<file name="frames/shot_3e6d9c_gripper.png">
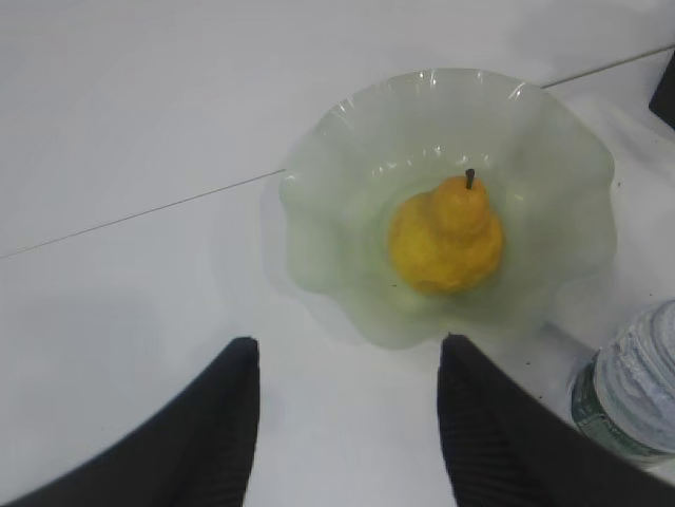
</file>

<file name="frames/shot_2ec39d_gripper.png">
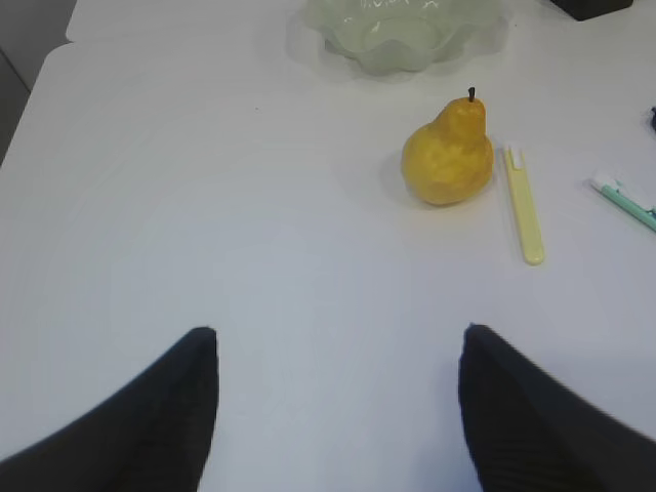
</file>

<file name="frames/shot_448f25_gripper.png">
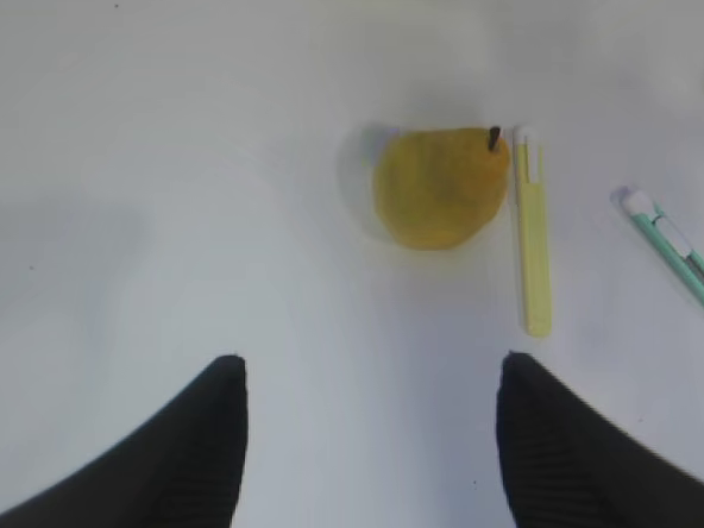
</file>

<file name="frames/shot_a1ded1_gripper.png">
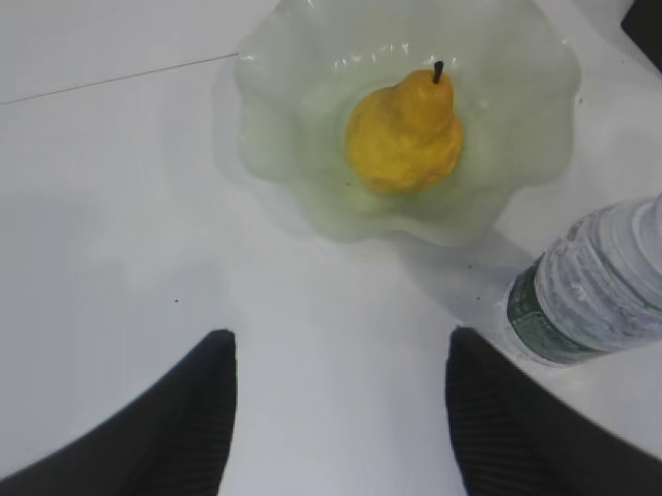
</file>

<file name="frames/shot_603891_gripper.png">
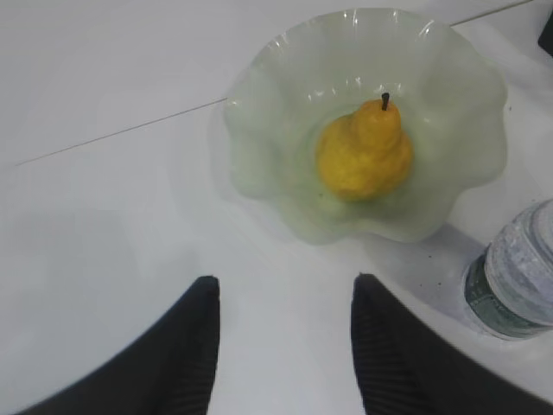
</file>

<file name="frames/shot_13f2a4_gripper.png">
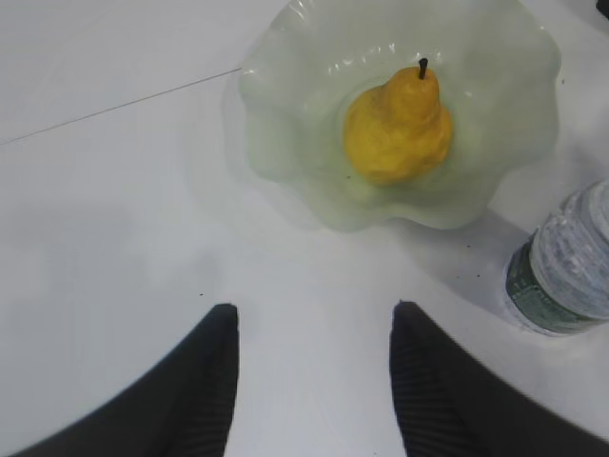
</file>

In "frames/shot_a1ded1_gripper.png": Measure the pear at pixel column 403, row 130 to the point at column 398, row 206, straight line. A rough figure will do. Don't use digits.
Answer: Six centimetres.
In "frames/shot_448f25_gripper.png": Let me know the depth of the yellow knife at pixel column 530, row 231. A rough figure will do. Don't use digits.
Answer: Thirty-six centimetres.
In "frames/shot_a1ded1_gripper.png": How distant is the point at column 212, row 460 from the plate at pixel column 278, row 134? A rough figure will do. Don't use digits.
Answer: Twenty-seven centimetres.
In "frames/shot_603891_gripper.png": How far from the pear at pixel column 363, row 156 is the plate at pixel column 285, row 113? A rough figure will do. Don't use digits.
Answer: Twelve centimetres.
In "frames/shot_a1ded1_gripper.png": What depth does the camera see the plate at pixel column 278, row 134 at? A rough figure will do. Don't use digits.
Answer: Thirty-five centimetres.
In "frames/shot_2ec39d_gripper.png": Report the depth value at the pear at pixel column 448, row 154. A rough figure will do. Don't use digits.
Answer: Thirty-nine centimetres.
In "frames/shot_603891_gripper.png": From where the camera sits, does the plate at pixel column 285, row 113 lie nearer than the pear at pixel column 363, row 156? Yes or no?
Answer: No.
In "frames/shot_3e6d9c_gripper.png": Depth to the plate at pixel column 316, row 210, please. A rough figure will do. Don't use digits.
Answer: Thirty-eight centimetres.
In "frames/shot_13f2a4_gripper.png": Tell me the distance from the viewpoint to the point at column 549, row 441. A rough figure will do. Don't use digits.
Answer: Six centimetres.
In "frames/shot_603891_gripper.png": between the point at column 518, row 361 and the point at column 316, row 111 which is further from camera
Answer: The point at column 316, row 111.
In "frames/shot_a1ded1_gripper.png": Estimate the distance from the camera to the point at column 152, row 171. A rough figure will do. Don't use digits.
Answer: Thirty-eight centimetres.
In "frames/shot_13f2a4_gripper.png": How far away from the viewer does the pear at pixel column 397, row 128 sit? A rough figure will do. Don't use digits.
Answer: Thirty centimetres.
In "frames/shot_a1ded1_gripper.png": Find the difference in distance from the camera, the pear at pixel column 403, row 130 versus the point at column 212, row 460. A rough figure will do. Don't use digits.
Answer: Twenty centimetres.
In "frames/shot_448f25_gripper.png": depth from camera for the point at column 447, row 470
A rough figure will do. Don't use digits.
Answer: Thirty-five centimetres.
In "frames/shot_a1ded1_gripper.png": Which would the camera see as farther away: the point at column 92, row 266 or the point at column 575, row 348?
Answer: The point at column 92, row 266.
